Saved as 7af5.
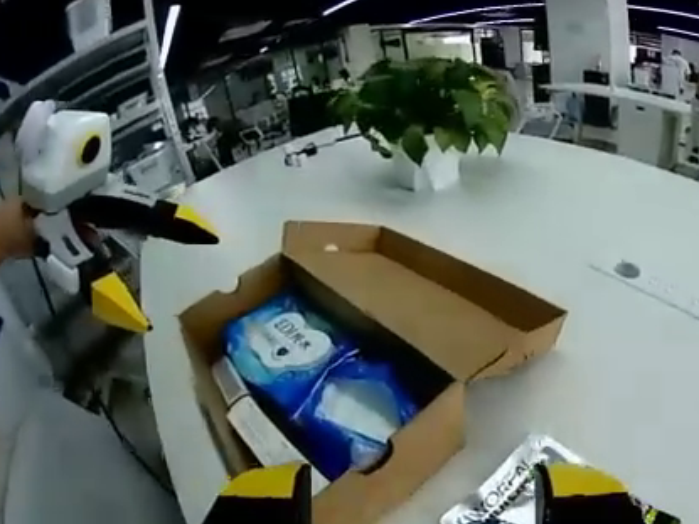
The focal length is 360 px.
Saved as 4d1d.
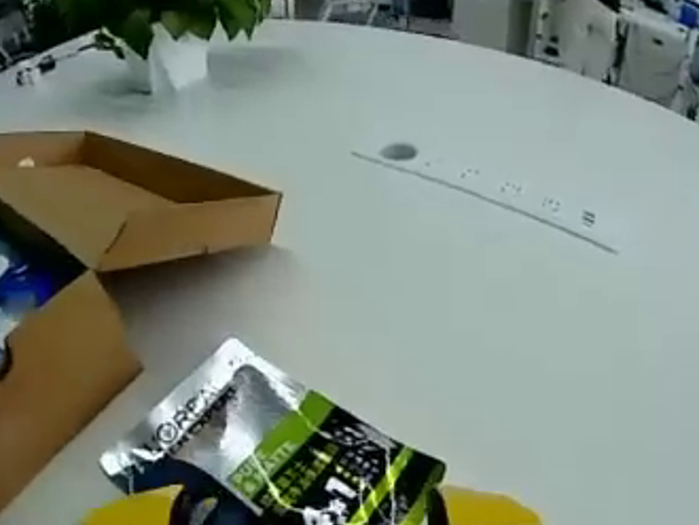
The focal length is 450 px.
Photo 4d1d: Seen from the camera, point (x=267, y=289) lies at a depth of 32.3 cm.
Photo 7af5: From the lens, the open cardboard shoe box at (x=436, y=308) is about 34.7 cm away.
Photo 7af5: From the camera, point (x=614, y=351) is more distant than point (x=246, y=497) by 20.2 cm.
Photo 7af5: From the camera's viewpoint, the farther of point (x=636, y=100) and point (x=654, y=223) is point (x=636, y=100).
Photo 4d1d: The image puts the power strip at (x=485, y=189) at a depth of 42.5 cm.
